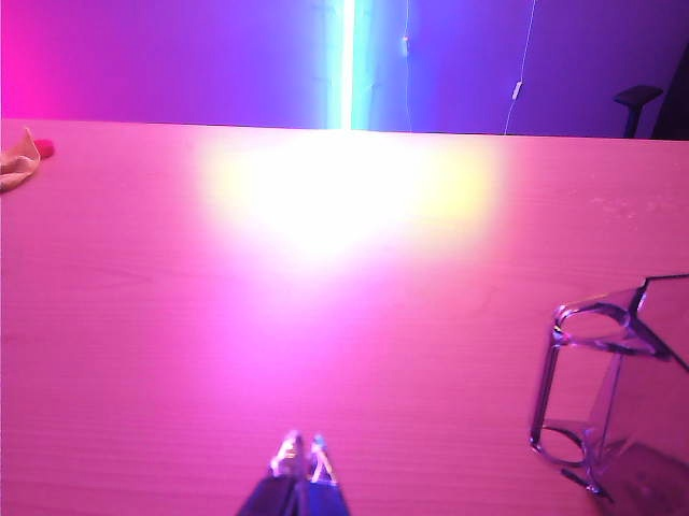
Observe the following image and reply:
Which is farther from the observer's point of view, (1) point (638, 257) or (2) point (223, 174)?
(2) point (223, 174)

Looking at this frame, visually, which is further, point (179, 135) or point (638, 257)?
point (179, 135)

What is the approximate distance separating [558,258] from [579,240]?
0.045 m

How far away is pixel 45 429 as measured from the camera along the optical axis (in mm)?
260

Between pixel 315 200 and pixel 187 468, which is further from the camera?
pixel 315 200

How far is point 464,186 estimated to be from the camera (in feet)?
1.772

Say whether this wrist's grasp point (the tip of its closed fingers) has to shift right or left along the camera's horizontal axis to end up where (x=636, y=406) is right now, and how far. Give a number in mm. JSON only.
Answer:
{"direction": "right", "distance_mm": 120}

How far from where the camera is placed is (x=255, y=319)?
0.339 metres

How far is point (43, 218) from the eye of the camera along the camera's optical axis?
0.456m

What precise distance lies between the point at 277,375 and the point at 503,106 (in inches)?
68.02

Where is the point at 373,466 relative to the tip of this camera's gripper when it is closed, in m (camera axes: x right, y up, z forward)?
(0.019, -0.066, 0.151)

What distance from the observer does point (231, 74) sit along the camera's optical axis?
1747 millimetres

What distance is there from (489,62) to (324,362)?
1.677 meters

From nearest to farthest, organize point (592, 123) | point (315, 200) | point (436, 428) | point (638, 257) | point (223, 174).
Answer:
point (436, 428), point (638, 257), point (315, 200), point (223, 174), point (592, 123)

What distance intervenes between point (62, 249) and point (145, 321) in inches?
5.33

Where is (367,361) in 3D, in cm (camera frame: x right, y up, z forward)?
(0.9, -6.5, 30.8)

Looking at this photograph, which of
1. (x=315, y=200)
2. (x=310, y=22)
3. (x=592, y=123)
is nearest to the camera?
(x=315, y=200)

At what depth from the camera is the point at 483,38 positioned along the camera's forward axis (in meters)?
1.683

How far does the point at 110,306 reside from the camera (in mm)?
348

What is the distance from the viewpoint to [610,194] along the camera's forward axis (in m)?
0.530

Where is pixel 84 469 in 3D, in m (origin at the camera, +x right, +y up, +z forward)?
(-0.132, -0.103, 0.241)

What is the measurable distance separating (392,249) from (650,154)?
43.3cm

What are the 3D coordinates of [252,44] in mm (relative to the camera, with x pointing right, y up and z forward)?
(-349, 743, 1695)

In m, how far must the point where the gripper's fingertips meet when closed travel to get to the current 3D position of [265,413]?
0.188

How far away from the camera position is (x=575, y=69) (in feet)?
5.615

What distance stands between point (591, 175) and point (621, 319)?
1.419 ft

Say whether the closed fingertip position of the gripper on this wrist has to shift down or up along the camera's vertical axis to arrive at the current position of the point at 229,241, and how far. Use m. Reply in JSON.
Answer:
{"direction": "up", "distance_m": 0.054}
